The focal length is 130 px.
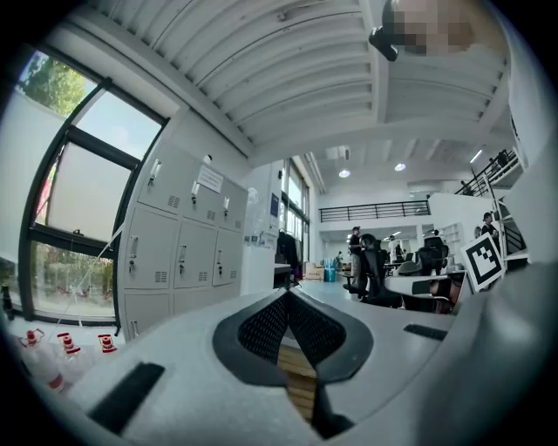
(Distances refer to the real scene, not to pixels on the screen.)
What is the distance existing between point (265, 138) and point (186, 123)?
1.146m

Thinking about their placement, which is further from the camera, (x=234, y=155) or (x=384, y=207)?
(x=384, y=207)

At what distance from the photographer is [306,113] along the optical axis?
54.70 inches

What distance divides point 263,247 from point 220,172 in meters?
0.886

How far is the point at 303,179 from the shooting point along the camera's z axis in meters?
5.890

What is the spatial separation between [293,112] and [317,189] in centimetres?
553.5

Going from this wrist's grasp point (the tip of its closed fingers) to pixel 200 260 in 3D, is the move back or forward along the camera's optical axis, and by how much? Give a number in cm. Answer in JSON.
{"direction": "forward", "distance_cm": 72.3}

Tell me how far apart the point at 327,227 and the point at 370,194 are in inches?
105.33

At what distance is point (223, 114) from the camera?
1.371 m

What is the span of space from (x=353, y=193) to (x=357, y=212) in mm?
953

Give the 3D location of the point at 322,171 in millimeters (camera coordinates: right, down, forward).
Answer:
(1876, -2420, 5668)

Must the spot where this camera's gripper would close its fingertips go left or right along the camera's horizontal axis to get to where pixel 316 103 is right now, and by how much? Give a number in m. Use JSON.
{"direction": "right", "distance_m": 0.421}

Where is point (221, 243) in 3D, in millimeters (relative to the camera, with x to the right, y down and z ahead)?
(-487, 161, 1003)

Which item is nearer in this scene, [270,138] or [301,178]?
[270,138]

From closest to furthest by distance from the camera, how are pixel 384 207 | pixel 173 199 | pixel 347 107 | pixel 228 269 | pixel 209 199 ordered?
pixel 173 199 → pixel 209 199 → pixel 228 269 → pixel 347 107 → pixel 384 207

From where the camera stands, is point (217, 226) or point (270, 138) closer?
point (217, 226)

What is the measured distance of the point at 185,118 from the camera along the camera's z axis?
103.1 centimetres

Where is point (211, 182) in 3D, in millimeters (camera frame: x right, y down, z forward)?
(-550, -325, 941)

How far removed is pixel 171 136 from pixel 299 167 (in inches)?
190.94

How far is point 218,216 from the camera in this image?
100.0 centimetres

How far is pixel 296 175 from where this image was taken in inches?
204.68

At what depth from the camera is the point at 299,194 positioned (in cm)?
531.2

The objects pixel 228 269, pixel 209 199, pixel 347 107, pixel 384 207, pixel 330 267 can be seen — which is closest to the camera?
pixel 209 199

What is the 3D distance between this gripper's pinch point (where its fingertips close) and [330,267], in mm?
4975

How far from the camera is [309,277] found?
452.6 centimetres

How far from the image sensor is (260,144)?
1.951m

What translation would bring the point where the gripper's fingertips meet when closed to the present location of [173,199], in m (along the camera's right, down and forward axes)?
(-0.679, -0.208, 0.573)
